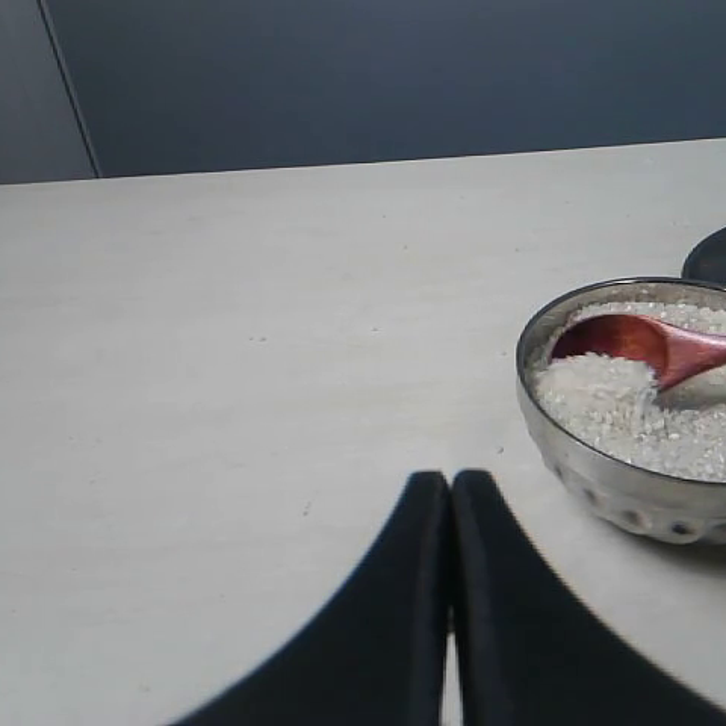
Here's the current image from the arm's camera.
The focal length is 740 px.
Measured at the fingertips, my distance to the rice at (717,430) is 25.6 cm.
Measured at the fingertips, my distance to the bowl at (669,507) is 19.2 cm.
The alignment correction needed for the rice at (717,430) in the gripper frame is 12.5 cm to the right and 9.1 cm down.
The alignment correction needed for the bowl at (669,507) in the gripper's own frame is 8.6 cm to the right and 9.3 cm down.
